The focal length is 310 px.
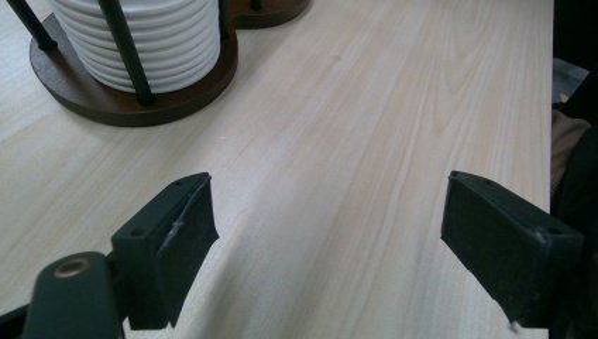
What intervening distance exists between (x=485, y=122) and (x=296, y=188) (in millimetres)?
138

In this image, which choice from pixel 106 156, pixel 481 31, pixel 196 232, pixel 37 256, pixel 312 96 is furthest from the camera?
pixel 481 31

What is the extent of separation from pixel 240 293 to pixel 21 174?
0.112m

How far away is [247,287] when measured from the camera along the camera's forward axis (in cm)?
12.8

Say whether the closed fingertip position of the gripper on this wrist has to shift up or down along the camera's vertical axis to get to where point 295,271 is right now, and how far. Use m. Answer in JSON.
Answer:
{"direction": "down", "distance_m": 0.037}

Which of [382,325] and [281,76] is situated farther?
[281,76]

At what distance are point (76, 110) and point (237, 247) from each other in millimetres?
107

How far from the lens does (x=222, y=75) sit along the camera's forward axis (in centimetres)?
17.0

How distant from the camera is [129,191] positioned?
14.0 centimetres

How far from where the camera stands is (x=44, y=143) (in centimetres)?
14.5

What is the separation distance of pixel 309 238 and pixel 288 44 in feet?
0.440

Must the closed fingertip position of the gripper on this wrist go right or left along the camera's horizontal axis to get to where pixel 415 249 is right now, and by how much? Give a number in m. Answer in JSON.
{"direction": "right", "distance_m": 0.047}

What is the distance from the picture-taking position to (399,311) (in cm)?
13.2

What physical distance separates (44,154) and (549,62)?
0.347m

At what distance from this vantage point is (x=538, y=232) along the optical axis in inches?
2.48

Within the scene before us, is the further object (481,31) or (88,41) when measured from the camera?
(481,31)

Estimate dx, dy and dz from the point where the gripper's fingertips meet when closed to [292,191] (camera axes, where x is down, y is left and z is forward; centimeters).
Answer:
(0.3, 1.3, 4.0)

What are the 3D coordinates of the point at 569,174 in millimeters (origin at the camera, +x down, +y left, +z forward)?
(4, -230, 259)

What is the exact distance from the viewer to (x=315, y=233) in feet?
0.473

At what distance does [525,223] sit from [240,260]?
0.341 ft

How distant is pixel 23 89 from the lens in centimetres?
15.9

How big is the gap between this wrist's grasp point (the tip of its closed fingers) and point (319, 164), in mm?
51

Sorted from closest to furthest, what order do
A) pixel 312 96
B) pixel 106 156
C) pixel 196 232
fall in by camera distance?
pixel 196 232
pixel 106 156
pixel 312 96

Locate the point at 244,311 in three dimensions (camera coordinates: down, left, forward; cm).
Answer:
(5.7, 2.2, 12.3)

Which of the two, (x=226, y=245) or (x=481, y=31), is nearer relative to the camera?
(x=226, y=245)

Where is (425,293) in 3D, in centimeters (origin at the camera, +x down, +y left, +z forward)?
(5.6, -5.7, 13.8)

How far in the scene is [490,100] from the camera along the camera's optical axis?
211 millimetres
